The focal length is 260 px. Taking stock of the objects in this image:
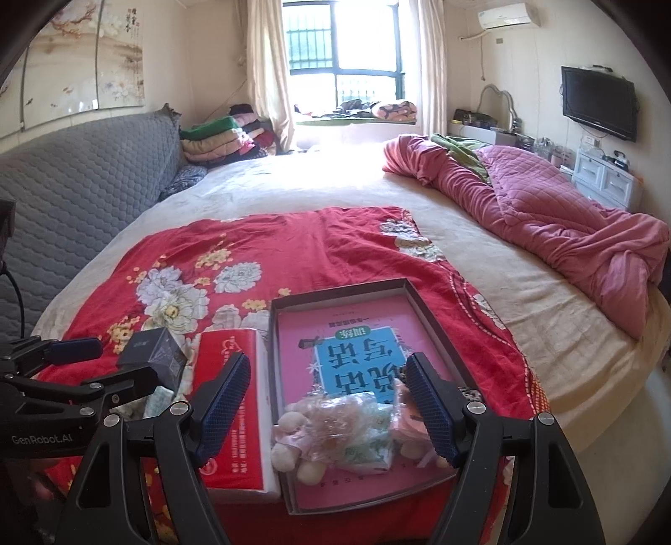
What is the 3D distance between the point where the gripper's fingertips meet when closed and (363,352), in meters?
0.218

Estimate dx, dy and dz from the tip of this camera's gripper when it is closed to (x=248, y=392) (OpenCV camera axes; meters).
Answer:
(-0.076, 0.060, 0.086)

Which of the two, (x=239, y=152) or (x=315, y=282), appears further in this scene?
(x=239, y=152)

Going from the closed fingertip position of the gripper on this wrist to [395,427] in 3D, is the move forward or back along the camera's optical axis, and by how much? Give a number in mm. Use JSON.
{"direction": "forward", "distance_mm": 70}

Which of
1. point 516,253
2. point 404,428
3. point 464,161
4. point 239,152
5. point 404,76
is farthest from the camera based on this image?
point 404,76

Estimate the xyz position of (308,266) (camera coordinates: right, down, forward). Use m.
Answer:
(-0.044, -0.040, 0.511)

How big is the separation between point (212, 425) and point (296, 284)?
0.405 m

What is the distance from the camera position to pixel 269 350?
0.317 m

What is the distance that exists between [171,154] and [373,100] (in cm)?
286.6

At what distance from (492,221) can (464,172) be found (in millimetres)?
274

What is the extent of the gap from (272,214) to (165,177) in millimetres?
1114

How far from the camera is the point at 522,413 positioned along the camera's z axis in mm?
225

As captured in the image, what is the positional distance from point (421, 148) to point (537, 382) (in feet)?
3.114

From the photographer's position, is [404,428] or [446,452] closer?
[446,452]

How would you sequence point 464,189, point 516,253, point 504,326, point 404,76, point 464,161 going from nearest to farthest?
point 504,326
point 516,253
point 464,189
point 464,161
point 404,76

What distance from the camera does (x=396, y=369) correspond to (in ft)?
1.023

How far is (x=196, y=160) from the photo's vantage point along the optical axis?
1.586 m

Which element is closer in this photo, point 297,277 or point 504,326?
point 504,326

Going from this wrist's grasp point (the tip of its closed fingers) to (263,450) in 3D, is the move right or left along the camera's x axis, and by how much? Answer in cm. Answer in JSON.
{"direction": "left", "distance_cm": 5.6}

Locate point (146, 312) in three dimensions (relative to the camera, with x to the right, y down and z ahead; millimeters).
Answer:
(-373, 52, 429)

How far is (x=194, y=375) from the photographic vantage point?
0.727 feet

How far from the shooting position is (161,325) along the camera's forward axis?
401 millimetres

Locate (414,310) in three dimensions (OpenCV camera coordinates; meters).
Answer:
(0.131, 0.037, 0.391)

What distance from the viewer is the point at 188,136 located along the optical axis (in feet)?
4.946

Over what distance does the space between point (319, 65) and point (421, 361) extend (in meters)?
3.828

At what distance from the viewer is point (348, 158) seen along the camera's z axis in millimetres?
1388

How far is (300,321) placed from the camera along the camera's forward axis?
385 millimetres
